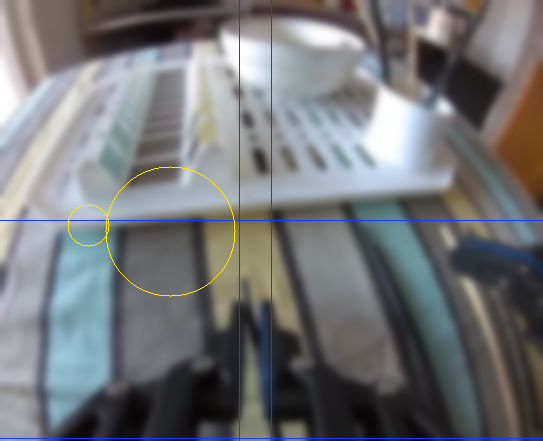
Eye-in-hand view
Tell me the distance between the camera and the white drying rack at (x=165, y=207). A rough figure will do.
161 millimeters
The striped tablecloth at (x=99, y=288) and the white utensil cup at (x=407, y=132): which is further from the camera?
The white utensil cup
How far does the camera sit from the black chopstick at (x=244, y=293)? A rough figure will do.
140 millimeters
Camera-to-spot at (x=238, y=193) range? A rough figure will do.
177 millimeters
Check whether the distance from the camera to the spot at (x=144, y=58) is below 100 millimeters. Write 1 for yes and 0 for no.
0
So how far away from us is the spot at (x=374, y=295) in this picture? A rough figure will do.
153 millimeters
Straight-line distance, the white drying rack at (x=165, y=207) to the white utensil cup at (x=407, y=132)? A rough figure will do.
186 millimeters
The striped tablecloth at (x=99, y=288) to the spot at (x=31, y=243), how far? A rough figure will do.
79 millimeters
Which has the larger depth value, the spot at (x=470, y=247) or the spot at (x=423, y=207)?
The spot at (x=423, y=207)
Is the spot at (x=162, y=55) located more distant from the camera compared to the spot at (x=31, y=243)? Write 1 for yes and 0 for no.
1
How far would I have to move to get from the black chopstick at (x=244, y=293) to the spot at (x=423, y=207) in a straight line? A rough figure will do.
164 millimeters
